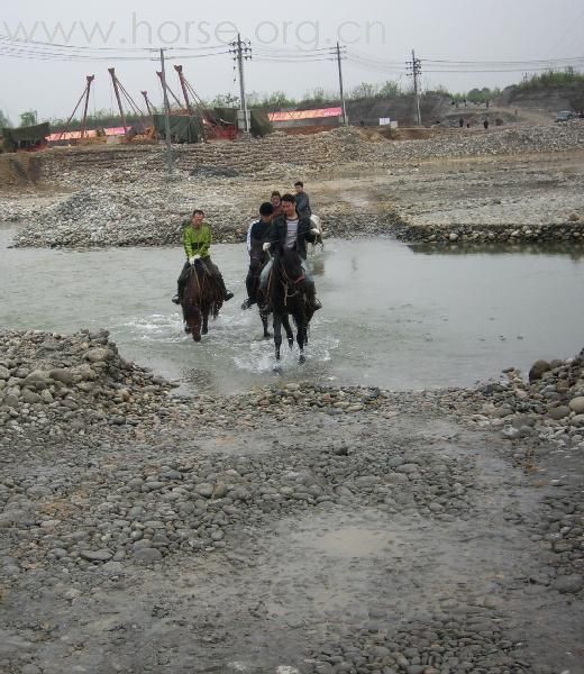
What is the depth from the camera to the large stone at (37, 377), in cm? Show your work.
Opposite edges: (24, 380), (50, 380)
Real size across the view ≈ 25.9 cm
Size in pixels = 50 - 24 = 26 px
Focal length ≈ 860 px
Distance = focal length × real size / size in pixels = 860 × 25.9 / 26 = 856.7 cm
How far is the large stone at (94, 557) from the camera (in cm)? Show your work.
Opposite edges: (80, 557), (112, 554)
Real size across the view ≈ 20.7 cm
Size in pixels = √((112 - 80)² + (557 - 554)²) = 32 px
Distance = focal length × real size / size in pixels = 860 × 20.7 / 32 = 556.3 cm
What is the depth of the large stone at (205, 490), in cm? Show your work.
Opposite edges: (194, 489), (214, 489)
Real size across the view ≈ 14.4 cm
Size in pixels = 214 - 194 = 20 px
Distance = focal length × real size / size in pixels = 860 × 14.4 / 20 = 619.2 cm
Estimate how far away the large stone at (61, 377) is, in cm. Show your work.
Opposite edges: (49, 371), (74, 381)
Real size across the view ≈ 27.1 cm
Size in pixels = √((74 - 49)² + (381 - 371)²) = 27 px
Distance = focal length × real size / size in pixels = 860 × 27.1 / 27 = 863.2 cm
